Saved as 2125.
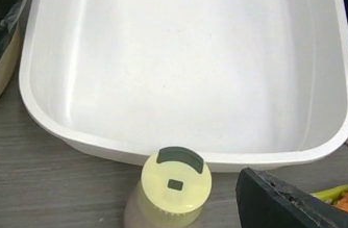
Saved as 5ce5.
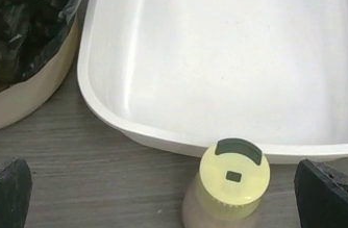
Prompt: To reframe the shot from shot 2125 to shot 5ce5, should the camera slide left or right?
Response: left

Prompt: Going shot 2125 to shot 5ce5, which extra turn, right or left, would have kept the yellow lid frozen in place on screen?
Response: right

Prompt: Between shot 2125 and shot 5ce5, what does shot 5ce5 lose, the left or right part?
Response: right

